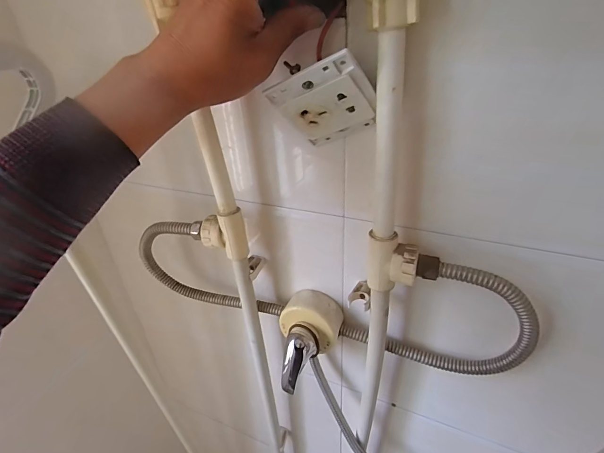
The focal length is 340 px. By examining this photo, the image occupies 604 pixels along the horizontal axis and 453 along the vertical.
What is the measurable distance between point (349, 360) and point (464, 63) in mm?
401

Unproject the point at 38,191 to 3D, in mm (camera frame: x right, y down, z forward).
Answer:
(-168, -22, 214)

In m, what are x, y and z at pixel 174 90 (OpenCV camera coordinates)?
(-0.089, -0.095, 0.234)

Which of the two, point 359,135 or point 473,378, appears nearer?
point 359,135

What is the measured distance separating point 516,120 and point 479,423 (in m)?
0.504

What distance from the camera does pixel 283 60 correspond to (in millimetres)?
312

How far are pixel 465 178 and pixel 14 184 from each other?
0.339 m

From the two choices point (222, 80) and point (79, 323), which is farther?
point (79, 323)

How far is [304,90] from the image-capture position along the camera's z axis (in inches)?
10.78

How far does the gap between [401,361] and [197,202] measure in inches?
13.89

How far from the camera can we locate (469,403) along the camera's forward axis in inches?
22.51

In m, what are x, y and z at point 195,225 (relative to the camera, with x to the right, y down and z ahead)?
(-0.132, -0.001, 0.413)

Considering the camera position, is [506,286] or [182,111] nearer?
[182,111]

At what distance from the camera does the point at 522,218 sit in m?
0.295

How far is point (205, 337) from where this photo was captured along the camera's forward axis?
0.625 m

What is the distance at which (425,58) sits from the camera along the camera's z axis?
0.894 ft

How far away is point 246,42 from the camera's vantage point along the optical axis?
234 mm

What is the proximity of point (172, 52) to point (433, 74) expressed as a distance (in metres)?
0.204

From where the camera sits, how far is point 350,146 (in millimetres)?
332

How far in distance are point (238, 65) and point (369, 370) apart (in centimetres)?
36.6

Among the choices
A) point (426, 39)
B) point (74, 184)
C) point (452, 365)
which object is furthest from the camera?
point (452, 365)

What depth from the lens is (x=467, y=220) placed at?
0.323 m

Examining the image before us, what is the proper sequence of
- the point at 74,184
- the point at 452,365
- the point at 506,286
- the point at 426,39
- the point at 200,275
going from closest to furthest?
the point at 74,184 < the point at 426,39 < the point at 506,286 < the point at 452,365 < the point at 200,275
